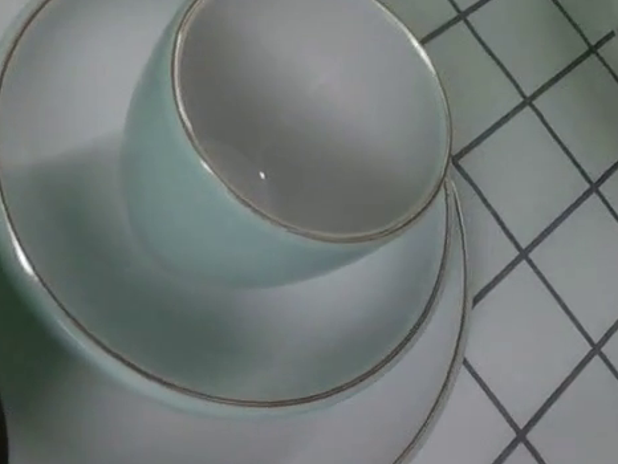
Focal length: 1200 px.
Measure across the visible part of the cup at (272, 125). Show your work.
Real size ≈ 7.6 cm
Opposite edges: (126, 125), (450, 125)
Size in the image = 450 - 126 = 324 px
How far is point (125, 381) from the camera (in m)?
0.262
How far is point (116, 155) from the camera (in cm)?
32.8
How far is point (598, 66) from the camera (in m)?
0.467
